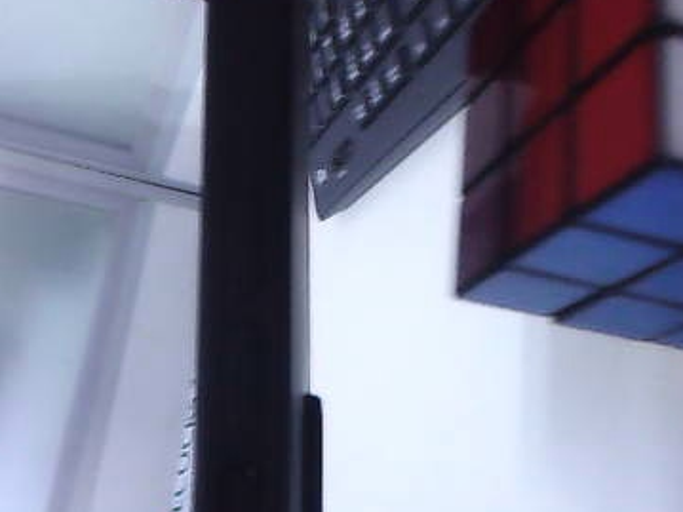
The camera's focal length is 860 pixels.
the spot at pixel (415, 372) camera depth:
32.3 cm
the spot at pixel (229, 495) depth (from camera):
9.2 cm
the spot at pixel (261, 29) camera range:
10.3 cm
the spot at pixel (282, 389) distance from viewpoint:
9.4 cm
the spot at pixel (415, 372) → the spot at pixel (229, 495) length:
23.5 cm
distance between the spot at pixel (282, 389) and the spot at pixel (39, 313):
78.0 cm
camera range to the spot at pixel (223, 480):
9.2 cm
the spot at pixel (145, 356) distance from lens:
82.8 cm
